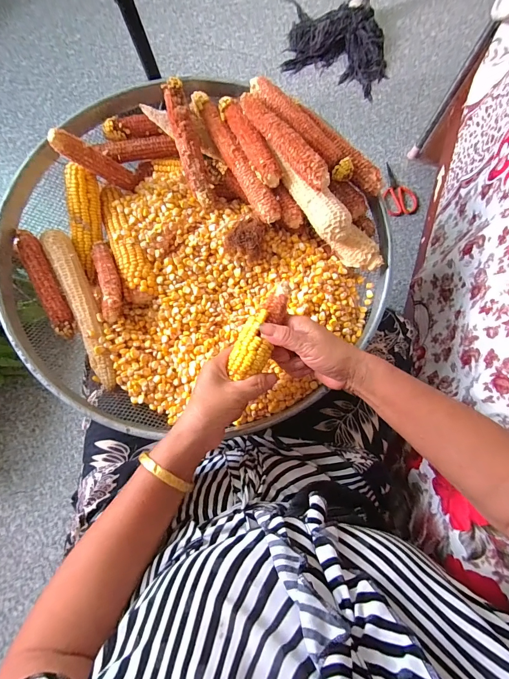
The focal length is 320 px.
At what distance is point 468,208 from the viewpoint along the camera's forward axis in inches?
21.27

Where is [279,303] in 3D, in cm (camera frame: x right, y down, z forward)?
(2.7, -4.0, 35.7)

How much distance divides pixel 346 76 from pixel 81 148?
983 mm

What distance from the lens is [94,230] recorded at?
46.6 centimetres

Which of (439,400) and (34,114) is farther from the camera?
(34,114)

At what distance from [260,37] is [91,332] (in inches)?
46.91

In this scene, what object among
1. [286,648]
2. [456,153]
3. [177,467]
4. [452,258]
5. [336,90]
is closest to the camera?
[286,648]

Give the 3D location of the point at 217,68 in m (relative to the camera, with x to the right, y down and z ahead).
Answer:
(-0.118, -0.869, 1.039)

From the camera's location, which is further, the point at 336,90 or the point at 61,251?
the point at 336,90

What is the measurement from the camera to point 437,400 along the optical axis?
313 mm

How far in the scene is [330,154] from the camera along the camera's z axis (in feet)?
1.353

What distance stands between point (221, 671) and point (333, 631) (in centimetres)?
6.5

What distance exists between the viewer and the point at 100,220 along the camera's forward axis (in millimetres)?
473

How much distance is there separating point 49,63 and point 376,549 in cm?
151.9

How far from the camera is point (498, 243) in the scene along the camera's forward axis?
0.422m

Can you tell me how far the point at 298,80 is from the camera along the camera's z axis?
3.368 feet

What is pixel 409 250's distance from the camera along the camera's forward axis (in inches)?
35.24

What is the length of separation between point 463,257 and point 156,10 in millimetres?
1313

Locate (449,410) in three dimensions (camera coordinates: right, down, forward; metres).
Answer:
(0.184, 0.067, 0.307)

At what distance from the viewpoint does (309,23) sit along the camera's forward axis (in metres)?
1.013

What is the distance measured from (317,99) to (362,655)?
1251 millimetres

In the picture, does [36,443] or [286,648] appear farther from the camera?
[36,443]

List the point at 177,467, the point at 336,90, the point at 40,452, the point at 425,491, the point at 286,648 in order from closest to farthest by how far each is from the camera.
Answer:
the point at 286,648, the point at 177,467, the point at 425,491, the point at 40,452, the point at 336,90
